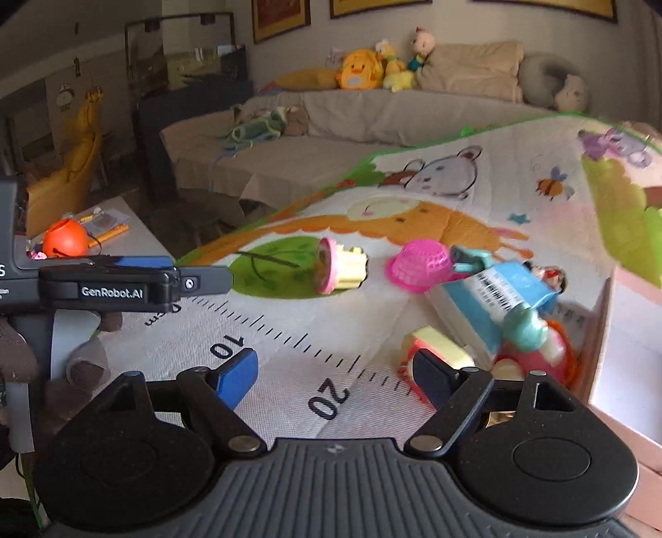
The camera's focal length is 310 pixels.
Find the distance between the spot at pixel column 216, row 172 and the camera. 138.8 centimetres.
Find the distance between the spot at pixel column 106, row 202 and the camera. 111.4 centimetres.
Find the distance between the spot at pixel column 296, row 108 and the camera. 157.9 centimetres.
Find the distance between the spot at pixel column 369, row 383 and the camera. 21.9 centimetres.
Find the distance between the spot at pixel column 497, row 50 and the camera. 89.5 centimetres.
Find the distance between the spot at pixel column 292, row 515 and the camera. 3.8 centimetres.
